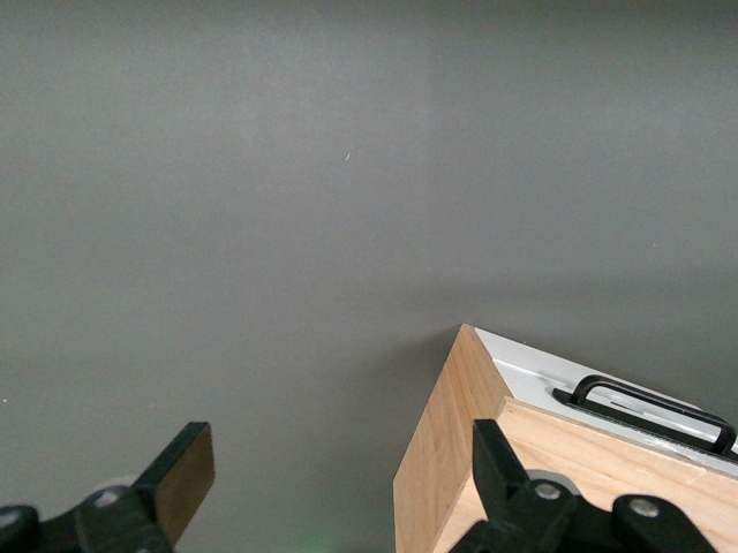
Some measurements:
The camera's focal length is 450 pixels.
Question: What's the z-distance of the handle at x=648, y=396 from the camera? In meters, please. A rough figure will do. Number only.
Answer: 0.43

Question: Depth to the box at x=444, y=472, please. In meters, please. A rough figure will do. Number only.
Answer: 0.46

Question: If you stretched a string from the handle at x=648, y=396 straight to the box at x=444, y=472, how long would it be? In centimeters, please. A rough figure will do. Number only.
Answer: 21

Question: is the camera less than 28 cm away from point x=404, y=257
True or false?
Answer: False.

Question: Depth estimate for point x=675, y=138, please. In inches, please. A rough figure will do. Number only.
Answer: 21

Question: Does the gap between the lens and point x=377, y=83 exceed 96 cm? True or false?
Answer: False.

